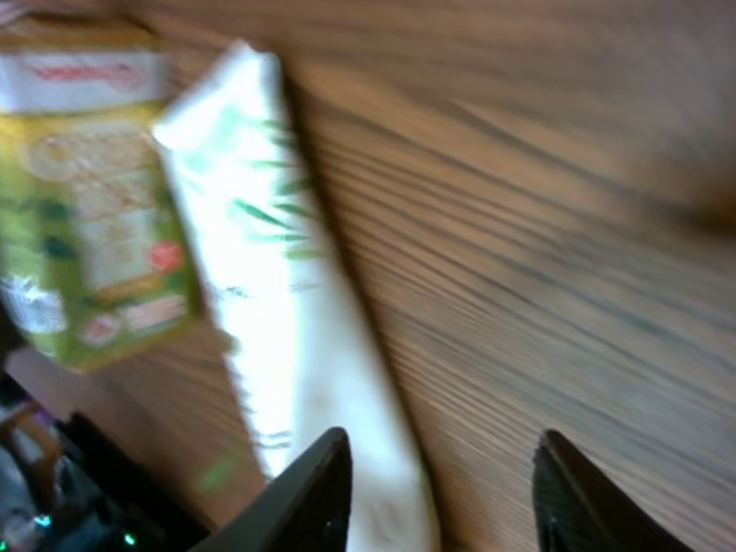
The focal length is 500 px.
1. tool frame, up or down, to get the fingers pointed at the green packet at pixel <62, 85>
up
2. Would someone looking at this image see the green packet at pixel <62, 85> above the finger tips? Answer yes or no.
yes
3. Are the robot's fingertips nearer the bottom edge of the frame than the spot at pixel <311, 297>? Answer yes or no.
yes
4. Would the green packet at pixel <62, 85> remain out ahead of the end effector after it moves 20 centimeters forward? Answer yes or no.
no
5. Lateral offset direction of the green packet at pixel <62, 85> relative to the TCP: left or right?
left
